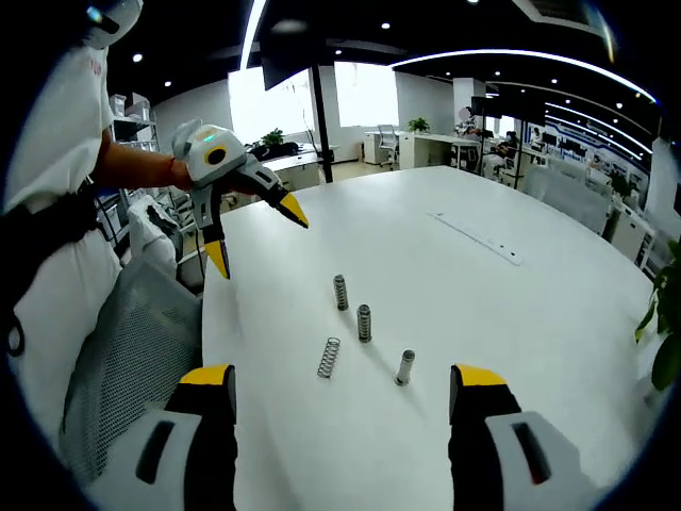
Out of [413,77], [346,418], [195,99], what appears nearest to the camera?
[346,418]

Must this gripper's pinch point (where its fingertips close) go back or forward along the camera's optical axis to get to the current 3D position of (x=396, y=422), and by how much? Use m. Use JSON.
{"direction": "forward", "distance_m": 0.058}

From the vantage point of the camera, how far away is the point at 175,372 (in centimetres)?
22.0

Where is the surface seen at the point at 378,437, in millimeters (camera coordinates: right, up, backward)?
(33, -170, -172)

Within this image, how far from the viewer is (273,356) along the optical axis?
0.264 m

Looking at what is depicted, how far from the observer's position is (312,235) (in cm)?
51.7

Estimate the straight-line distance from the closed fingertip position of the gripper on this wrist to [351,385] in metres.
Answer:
0.124

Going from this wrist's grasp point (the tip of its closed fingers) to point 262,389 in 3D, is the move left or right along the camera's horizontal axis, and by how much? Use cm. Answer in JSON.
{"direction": "left", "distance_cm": 10.1}

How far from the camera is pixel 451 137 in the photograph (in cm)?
328.1

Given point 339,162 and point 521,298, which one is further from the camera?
point 339,162

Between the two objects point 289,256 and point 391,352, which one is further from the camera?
point 289,256

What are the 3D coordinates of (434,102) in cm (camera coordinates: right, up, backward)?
(244.9, 438.4, -457.3)

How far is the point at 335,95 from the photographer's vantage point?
12.597ft

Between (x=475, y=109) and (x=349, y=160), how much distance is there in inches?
119.07

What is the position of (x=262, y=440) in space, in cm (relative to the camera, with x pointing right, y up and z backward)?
(-8.6, -18.5, -17.1)

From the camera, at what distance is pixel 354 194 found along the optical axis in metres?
0.732

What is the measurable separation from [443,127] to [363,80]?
2.667 m

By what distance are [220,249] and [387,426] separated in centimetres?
26.6

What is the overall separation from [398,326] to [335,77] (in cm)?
528.3

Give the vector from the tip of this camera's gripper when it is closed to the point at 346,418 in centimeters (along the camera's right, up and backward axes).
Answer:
(-0.2, -9.7, -6.7)

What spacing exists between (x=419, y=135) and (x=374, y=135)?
4.166 ft

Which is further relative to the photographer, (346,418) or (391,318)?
(391,318)

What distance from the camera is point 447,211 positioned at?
576mm

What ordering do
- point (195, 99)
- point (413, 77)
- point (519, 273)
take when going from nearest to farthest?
1. point (519, 273)
2. point (195, 99)
3. point (413, 77)

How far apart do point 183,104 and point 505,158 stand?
20.252ft

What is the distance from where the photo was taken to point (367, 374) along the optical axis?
0.772 feet

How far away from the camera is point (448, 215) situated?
0.552 m
